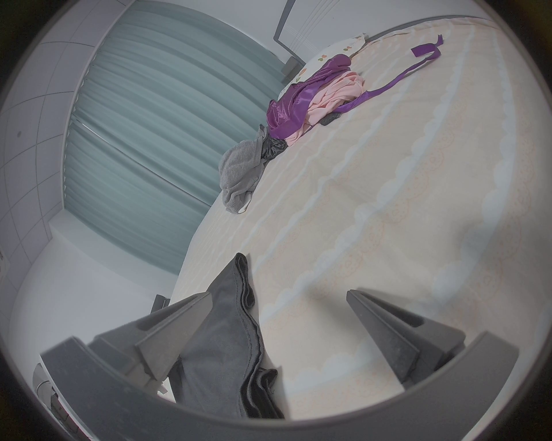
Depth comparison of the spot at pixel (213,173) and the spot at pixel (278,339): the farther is the spot at pixel (213,173).
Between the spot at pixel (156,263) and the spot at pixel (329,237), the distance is 283.8 centimeters.
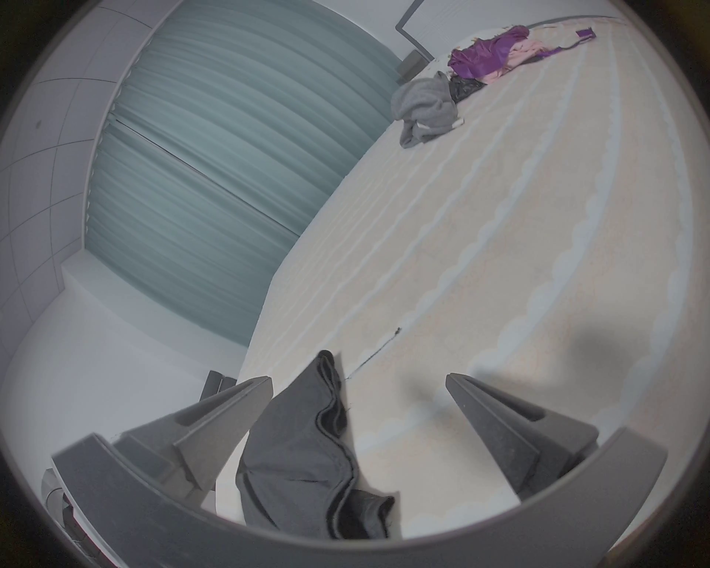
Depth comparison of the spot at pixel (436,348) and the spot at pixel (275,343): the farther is the spot at pixel (275,343).
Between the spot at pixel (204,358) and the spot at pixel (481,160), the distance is 255.7 centimeters.
